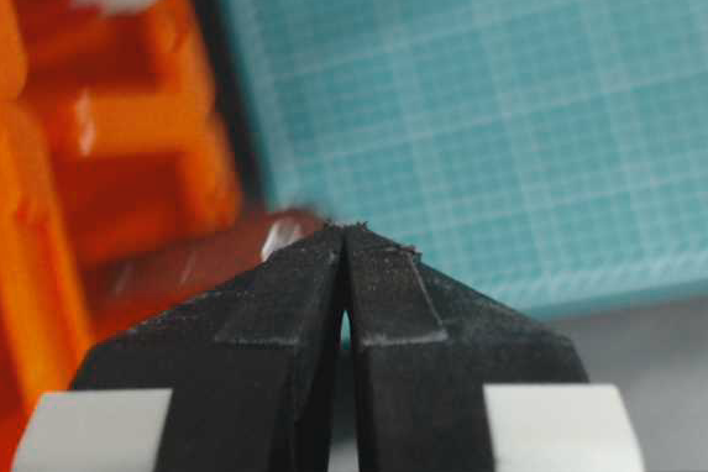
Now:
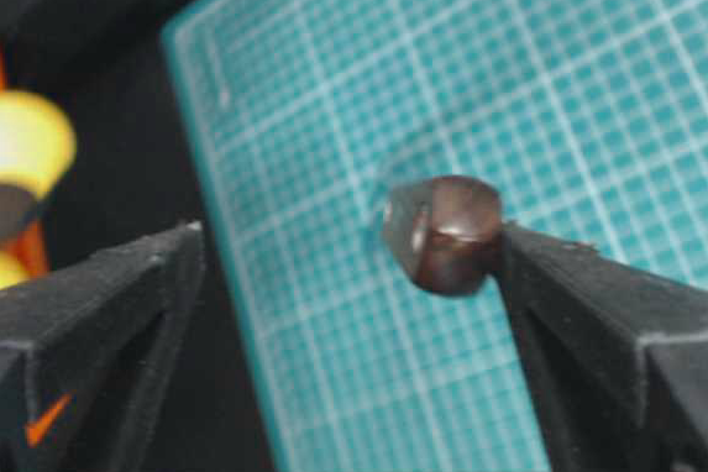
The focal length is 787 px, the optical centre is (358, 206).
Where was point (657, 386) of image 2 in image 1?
on the gripper
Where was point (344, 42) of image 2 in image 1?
out of view
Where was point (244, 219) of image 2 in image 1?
out of view
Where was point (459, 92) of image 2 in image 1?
out of view
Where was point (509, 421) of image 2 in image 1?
out of view
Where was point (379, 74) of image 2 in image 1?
out of view
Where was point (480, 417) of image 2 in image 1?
out of view
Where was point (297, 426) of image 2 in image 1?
out of view
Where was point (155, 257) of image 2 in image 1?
on the gripper
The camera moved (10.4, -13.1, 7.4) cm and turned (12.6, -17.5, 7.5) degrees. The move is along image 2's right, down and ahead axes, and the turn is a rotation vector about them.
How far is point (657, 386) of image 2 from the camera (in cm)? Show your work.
Match in image 1: it moves with the camera, so can't triangulate
Depth ≈ 8.0 cm
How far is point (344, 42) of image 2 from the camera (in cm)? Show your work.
Match in image 1: out of view, so can't triangulate
Depth ≈ 36.3 cm
